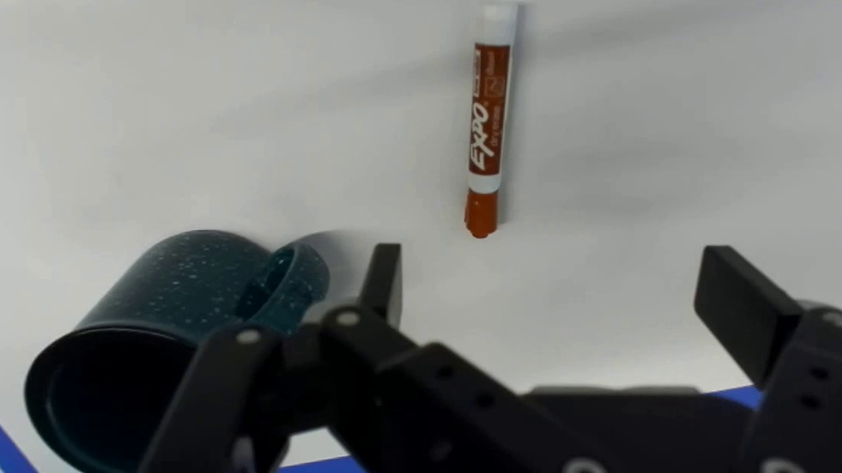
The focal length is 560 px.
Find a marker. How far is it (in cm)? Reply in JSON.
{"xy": [498, 11], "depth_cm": 26.2}
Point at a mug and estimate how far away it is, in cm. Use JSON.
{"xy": [205, 282], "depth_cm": 27.2}
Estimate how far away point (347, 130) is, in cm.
28.9
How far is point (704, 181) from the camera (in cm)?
30.8
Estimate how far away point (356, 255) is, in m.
0.324
